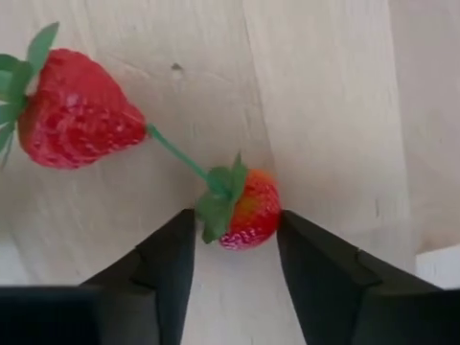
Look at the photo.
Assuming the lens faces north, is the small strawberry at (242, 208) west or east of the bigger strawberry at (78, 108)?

East

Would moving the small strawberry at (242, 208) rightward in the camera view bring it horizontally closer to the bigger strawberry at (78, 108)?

No

